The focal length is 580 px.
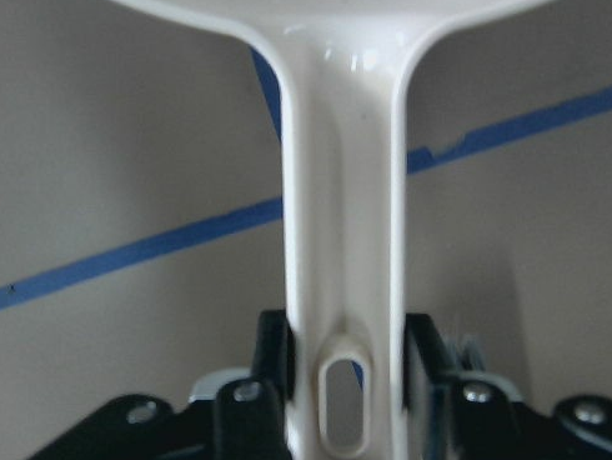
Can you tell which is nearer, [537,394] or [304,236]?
[304,236]

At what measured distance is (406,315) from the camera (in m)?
0.152

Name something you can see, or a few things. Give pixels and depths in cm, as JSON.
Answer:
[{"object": "handle", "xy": [346, 289], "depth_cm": 16.4}]

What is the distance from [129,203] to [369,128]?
13.9 centimetres

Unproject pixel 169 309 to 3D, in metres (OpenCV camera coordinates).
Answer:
(-0.064, 0.037, 0.269)

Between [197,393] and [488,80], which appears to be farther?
[488,80]

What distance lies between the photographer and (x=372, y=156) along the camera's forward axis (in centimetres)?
15.7

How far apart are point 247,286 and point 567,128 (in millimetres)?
158

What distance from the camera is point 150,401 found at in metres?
0.106

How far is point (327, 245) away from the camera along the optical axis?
16.1 centimetres

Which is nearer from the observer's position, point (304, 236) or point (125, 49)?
point (304, 236)

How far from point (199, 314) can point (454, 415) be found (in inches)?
7.18

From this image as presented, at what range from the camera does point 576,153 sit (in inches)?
9.96

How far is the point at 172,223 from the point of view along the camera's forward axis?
25.8 centimetres

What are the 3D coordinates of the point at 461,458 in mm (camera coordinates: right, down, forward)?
(25, 37, 95)

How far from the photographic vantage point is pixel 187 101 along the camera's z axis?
0.242m

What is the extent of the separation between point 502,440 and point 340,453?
8.3 cm

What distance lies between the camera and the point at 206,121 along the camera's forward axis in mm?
245
